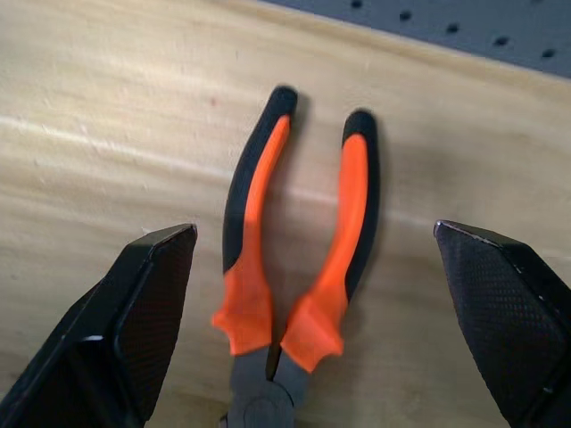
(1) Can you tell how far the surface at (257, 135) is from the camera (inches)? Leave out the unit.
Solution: 5.4
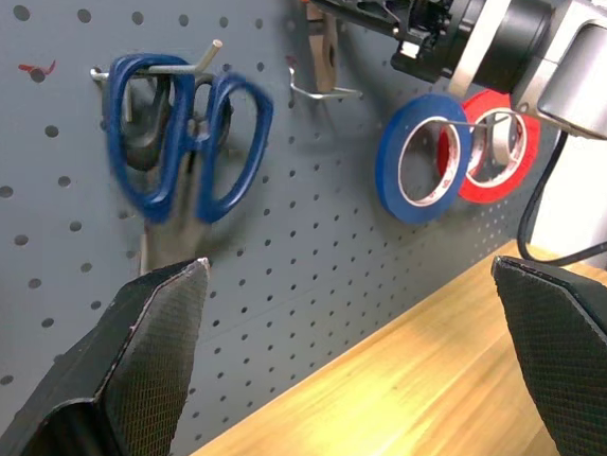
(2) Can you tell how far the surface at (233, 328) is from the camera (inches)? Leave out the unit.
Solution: 13.2
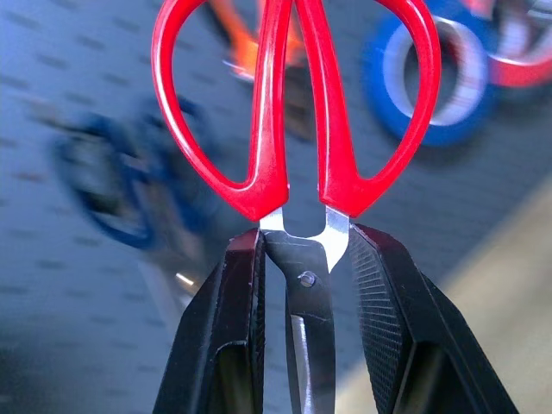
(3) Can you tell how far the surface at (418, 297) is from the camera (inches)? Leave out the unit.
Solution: 2.7
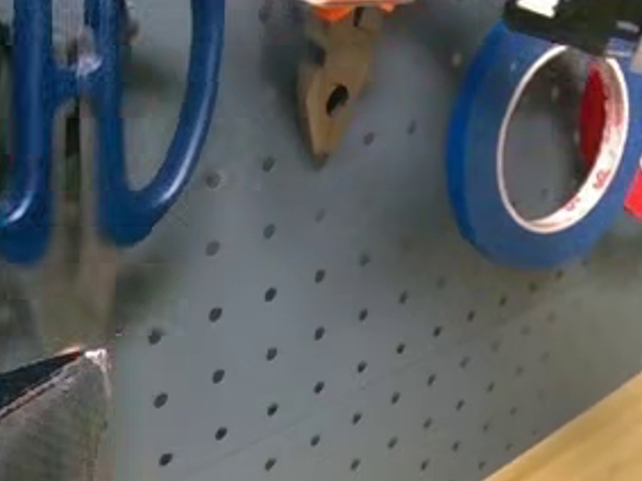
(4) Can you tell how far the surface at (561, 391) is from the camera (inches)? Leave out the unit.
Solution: 20.6
